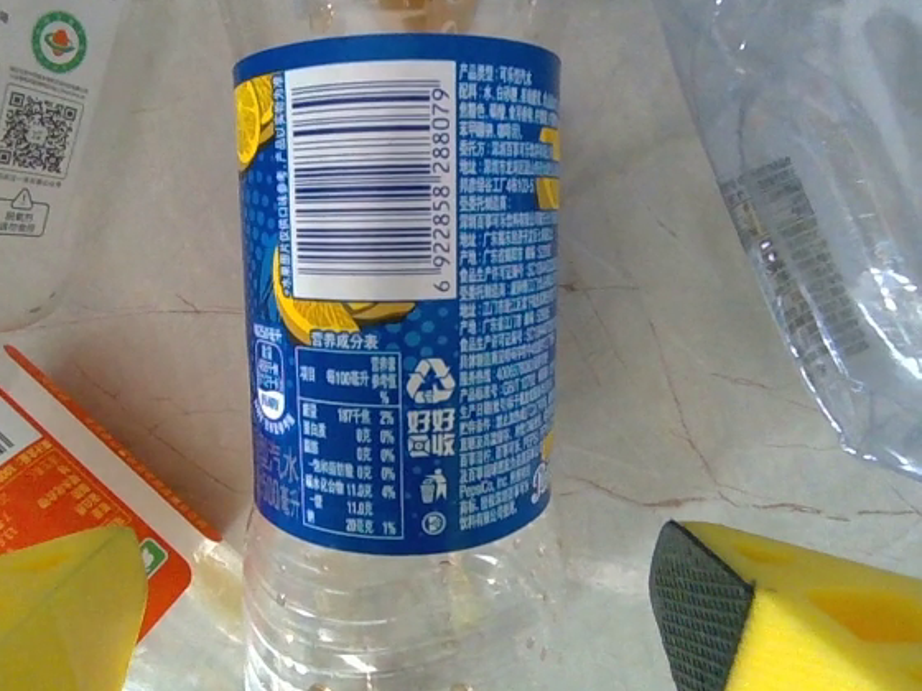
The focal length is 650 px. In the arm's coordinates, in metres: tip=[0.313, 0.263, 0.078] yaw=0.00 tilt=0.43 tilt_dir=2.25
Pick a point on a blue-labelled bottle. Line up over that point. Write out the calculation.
Blue-labelled bottle: pixel (395, 296)
Spot straight below the gripper: (409, 538)
Offset right in the image ≈ -0.001 m
Offset up in the image ≈ 0.037 m
Image right, in the arm's axes = (cos(yaw), sin(yaw)) = (cos(0.00), sin(0.00)) = (1.000, 0.000)
Image up, in the arm's axes = (-sin(yaw), cos(yaw)) = (0.000, 1.000)
Move = offset right × image right + offset up × image up = -0.001 × (1.000, 0.000) + 0.037 × (0.000, 1.000) = (-0.001, 0.037) m
New position = tip + move = (0.313, 0.263) + (-0.001, 0.037) = (0.312, 0.300) m
Length of the move = √((-0.001)² + 0.037²) = 0.037 m
Lined up before the move (within 0.02 m)? 0.037 ≥ 0.02, so no
